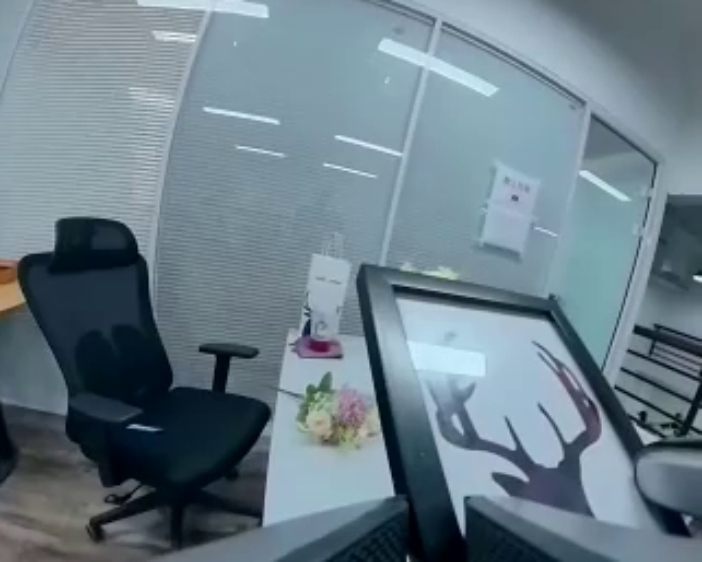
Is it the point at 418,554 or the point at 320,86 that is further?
the point at 320,86

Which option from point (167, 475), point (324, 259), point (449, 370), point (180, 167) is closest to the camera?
point (449, 370)

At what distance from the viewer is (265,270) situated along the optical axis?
1654 millimetres

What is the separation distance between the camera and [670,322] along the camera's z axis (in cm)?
239.1

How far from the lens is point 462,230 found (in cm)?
173.3

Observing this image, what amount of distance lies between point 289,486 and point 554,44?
2.555m

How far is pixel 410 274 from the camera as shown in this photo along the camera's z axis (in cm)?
17.3

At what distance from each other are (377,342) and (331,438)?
18.26 inches

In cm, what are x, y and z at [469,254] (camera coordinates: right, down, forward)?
(64.5, -15.8, 175.2)

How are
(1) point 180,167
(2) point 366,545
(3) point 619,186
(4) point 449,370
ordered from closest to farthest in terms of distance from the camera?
1. (2) point 366,545
2. (4) point 449,370
3. (1) point 180,167
4. (3) point 619,186

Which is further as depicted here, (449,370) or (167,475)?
(167,475)

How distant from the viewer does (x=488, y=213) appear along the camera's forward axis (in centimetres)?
173.8

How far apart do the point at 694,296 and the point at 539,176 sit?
245.0 centimetres

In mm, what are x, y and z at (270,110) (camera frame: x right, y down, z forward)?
(-407, -815, 1562)

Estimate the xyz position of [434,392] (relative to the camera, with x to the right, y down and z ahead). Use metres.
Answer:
(0.033, 0.046, 0.128)

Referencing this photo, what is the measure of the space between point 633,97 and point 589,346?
1.952 m

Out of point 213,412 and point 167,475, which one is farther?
point 213,412

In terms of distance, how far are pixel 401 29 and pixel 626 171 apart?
1866 millimetres

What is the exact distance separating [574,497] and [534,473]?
0.024 metres

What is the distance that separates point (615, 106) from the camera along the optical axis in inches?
68.22

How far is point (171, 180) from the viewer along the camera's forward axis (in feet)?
5.088

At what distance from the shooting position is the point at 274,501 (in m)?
0.385

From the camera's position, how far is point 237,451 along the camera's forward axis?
37.47 inches
